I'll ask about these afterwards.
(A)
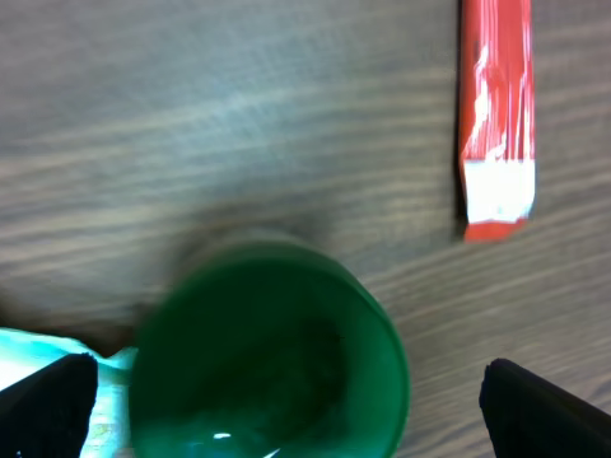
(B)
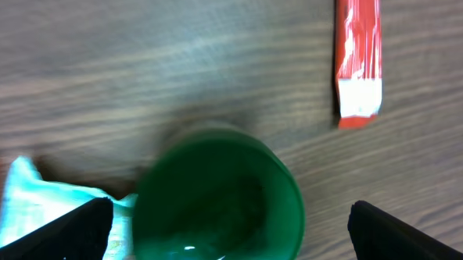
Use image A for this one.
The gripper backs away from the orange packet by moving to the left.
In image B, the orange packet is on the right.
